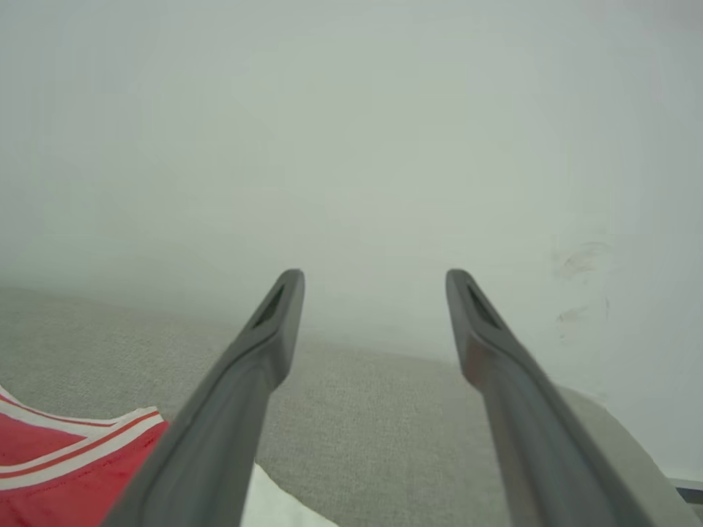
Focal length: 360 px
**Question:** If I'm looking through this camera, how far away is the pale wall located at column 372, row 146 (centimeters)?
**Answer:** Approximately 50.8 cm

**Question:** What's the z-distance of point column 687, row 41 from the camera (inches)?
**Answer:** Approximately 16.5 in

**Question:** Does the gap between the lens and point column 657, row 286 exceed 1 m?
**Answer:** No

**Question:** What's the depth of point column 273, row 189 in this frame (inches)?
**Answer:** Approximately 21.4 in

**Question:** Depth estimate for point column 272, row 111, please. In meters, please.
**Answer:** Approximately 0.508 m

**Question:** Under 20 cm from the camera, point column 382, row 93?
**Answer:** No

